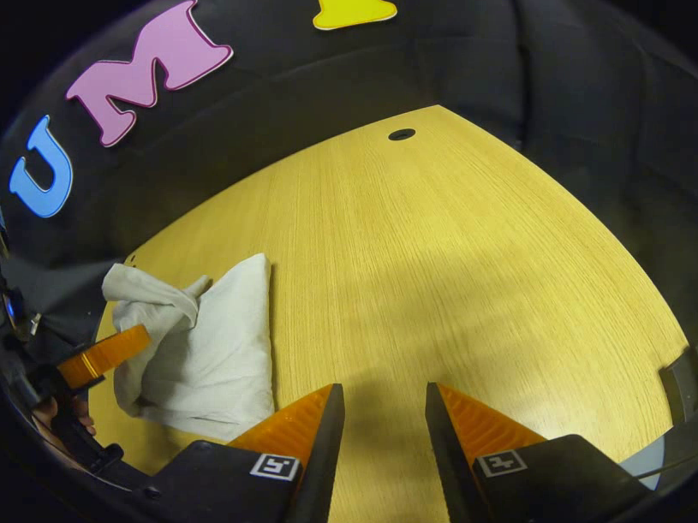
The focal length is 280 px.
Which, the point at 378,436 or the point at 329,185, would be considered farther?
the point at 329,185

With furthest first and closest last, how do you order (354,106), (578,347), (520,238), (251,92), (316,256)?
1. (354,106)
2. (251,92)
3. (316,256)
4. (520,238)
5. (578,347)

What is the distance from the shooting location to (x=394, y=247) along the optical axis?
1.013 feet

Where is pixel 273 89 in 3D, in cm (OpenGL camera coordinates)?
(-16.7, 40.1, -44.7)

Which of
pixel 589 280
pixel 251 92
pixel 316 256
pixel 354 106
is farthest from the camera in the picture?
pixel 354 106

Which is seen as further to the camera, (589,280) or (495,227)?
(495,227)

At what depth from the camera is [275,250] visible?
15.56 inches

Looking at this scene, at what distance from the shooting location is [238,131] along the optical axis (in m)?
0.514

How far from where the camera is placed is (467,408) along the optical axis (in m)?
0.103

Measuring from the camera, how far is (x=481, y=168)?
35.4cm

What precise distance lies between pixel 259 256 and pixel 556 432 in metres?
0.383

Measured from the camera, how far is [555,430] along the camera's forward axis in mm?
121

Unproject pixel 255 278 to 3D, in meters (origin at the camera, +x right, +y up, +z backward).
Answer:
(-0.117, -0.023, -0.328)

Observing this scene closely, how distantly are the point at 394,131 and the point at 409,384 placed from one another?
548 millimetres

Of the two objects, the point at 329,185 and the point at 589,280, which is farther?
the point at 329,185

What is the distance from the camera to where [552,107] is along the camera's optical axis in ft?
1.386

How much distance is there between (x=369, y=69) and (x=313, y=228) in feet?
1.411

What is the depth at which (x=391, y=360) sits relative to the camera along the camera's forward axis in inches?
8.73

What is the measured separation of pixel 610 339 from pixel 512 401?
0.357ft

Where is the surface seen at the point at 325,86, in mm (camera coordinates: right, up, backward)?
(-64, 424, -476)

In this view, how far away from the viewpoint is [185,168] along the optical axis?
545mm

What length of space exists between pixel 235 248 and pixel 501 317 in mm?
414

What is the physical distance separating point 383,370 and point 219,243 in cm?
41.0
